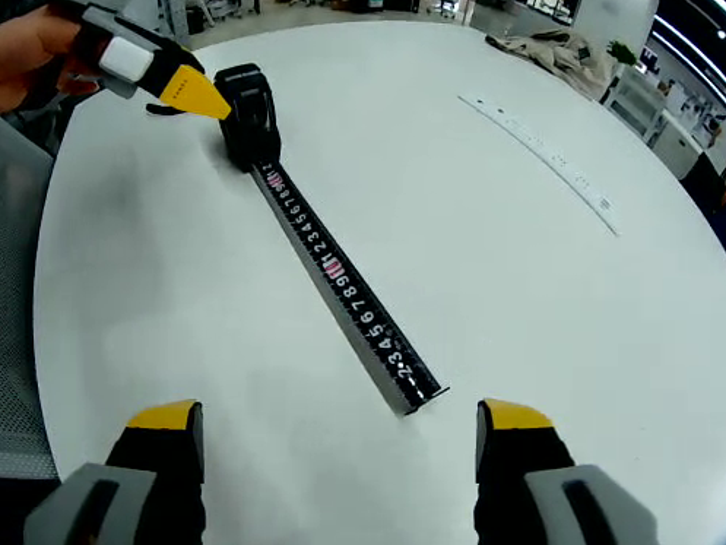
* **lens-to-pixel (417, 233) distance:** 9.5 inches
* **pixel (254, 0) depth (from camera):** 109.0 inches
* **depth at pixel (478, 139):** 13.0 inches
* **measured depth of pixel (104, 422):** 5.2 inches
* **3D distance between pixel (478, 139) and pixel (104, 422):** 17.7 inches
